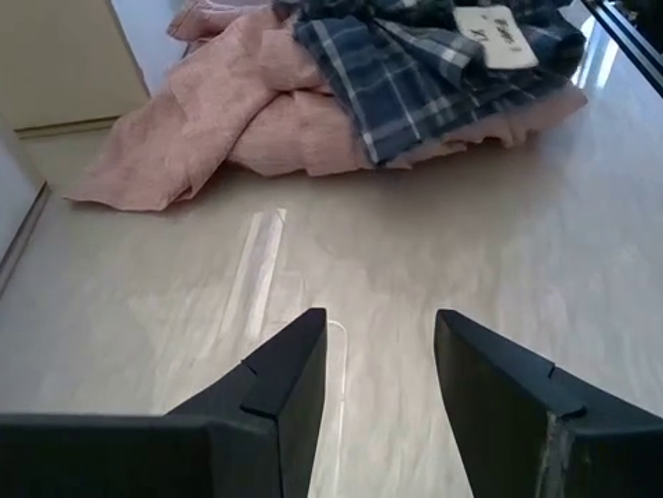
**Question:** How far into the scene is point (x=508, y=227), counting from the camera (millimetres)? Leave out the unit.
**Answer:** 257

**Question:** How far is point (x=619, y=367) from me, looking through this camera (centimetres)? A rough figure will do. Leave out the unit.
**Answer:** 19

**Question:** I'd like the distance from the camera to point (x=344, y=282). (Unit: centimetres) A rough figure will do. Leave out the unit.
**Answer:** 24

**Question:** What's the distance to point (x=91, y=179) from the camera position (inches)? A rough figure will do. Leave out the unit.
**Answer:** 12

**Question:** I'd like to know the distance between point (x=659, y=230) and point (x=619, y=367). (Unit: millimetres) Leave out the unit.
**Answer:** 97

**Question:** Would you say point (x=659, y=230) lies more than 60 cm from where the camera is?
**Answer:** no

